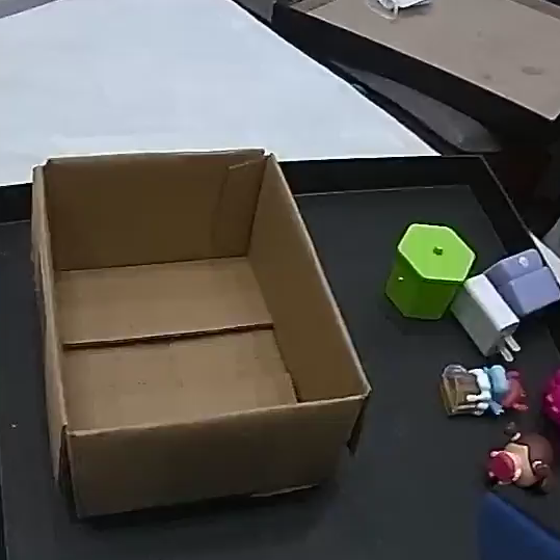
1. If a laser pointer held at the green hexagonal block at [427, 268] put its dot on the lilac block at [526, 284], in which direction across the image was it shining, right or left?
right
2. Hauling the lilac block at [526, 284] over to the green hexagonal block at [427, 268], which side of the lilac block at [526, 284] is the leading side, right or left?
left
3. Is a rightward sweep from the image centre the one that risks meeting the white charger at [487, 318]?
yes
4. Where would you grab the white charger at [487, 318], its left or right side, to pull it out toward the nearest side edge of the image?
right
